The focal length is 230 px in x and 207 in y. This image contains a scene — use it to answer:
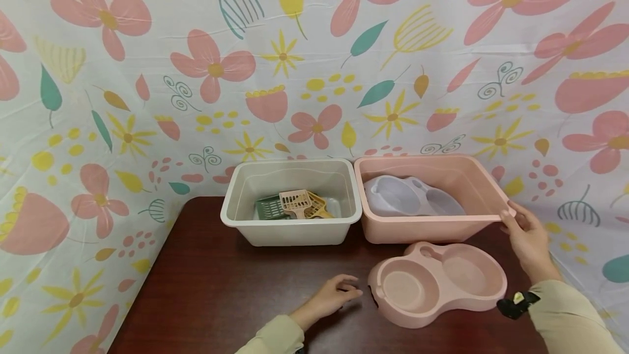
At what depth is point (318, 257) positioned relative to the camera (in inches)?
25.06

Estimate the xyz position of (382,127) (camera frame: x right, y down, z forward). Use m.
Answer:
(0.186, -0.132, 0.563)

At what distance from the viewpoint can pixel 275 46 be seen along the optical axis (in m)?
0.399

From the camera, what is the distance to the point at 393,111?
1.708 ft

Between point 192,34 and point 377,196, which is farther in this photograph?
point 377,196

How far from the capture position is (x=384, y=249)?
62.9cm

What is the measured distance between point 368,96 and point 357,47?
0.109 m

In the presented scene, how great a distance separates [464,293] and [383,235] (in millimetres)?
207

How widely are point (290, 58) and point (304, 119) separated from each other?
15.3 centimetres

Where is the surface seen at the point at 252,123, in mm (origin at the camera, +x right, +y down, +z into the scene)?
(-124, -139, 546)

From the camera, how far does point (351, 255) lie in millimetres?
629

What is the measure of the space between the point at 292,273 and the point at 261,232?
0.483ft

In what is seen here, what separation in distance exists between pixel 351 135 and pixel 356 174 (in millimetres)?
110

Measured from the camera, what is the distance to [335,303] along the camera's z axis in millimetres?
431

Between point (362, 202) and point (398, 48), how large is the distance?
0.339 meters

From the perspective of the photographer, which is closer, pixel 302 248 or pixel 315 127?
pixel 315 127

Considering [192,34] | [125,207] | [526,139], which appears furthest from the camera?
[526,139]

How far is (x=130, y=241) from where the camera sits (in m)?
0.524

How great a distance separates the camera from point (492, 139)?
1.894ft

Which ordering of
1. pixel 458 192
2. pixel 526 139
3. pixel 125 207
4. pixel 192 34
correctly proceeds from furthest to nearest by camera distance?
pixel 458 192 → pixel 526 139 → pixel 125 207 → pixel 192 34

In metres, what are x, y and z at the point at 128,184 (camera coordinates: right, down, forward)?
(-0.403, 0.017, 0.529)

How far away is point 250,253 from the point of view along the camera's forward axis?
2.183 ft

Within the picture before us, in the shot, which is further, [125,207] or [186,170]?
[186,170]
